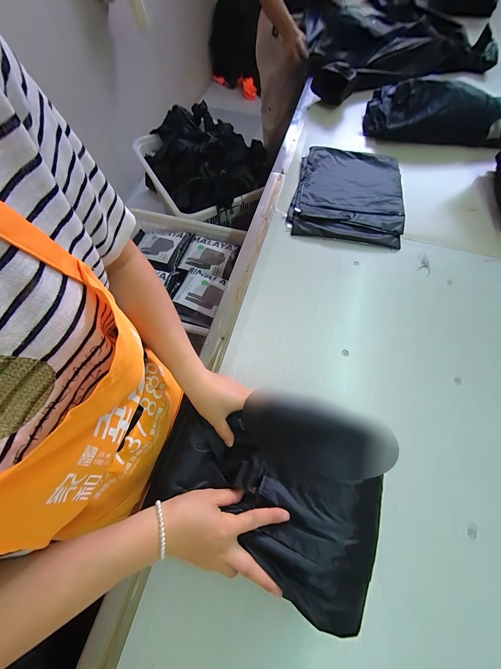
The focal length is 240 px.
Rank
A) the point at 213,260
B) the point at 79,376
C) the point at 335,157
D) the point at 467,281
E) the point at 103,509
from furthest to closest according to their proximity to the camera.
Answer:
the point at 213,260 > the point at 335,157 > the point at 467,281 > the point at 103,509 > the point at 79,376

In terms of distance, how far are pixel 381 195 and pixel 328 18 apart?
1.005 m

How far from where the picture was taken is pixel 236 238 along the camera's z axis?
118.0cm

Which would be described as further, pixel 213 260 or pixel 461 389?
pixel 213 260

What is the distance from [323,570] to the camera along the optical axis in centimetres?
27.1

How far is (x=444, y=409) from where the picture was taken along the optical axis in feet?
1.554

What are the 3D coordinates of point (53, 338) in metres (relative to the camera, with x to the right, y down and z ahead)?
(-0.139, 0.002, 0.167)

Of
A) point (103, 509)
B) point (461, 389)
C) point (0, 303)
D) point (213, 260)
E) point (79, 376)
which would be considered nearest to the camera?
point (0, 303)

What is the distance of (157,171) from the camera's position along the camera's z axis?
4.975 feet

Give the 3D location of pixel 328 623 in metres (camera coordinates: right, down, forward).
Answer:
(0.087, 0.321, 0.268)

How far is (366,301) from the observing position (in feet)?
1.845

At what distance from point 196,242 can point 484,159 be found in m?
1.082

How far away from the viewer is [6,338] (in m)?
0.148

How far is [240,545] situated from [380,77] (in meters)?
1.406

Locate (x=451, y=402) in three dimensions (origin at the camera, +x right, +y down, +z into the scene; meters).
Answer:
(0.395, 0.131, 0.472)

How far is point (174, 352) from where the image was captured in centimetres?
32.4

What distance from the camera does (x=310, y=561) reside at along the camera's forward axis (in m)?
0.276

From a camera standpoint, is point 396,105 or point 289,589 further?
point 396,105

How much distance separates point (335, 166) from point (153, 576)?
1044mm

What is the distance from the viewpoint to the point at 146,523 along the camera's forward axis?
0.262m

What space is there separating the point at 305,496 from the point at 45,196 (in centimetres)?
39.7

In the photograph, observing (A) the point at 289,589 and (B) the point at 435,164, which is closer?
(A) the point at 289,589

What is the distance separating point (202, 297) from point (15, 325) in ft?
2.922
